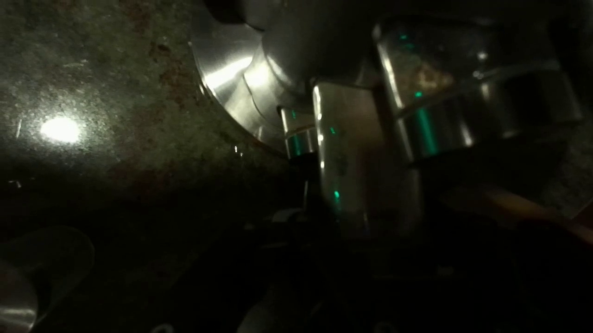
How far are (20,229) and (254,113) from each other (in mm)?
169

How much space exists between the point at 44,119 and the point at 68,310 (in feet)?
0.42

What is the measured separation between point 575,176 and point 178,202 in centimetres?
40.9

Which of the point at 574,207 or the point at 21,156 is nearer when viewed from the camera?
the point at 21,156

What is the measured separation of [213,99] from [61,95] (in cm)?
9.8

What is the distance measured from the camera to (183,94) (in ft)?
0.82

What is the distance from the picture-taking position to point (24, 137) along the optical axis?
220 millimetres

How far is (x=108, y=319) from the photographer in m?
0.23

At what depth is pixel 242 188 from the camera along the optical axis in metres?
0.26

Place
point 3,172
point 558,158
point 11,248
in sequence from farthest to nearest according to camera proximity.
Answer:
point 558,158 > point 3,172 > point 11,248

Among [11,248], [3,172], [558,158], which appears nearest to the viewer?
[11,248]

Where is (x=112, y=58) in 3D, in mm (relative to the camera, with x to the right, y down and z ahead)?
(-129, -76, 236)

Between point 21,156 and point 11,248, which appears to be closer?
point 11,248

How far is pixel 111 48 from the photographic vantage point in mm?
236

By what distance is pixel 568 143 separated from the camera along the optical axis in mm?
368

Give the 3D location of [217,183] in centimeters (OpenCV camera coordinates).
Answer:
(-6.1, 1.2, 25.5)

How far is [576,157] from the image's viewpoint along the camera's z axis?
1.220 ft

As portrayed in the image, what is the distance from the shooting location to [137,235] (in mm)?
239

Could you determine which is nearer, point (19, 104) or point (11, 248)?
point (11, 248)

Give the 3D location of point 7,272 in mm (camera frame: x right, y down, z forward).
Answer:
(-122, 44, 143)

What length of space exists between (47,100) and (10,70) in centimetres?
2.7

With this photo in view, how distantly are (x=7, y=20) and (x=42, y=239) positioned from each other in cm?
14.5

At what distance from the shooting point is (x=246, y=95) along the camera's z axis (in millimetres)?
241
